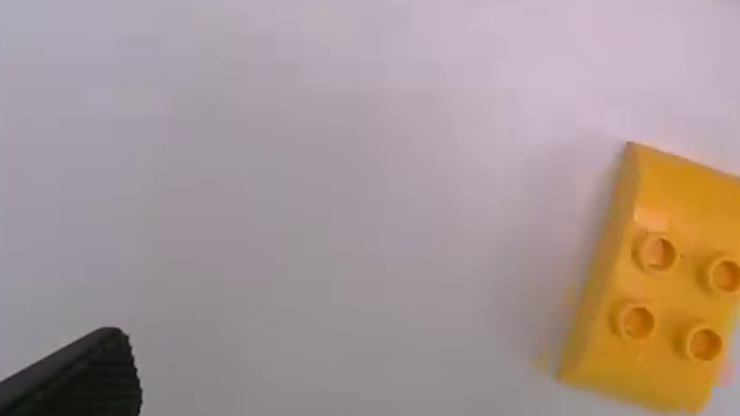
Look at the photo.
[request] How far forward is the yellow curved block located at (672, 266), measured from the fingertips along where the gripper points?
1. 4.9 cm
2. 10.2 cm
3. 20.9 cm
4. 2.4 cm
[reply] 1
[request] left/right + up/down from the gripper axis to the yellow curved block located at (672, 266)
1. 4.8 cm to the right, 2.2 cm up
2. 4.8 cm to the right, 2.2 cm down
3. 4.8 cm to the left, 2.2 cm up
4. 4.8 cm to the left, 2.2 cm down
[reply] 2
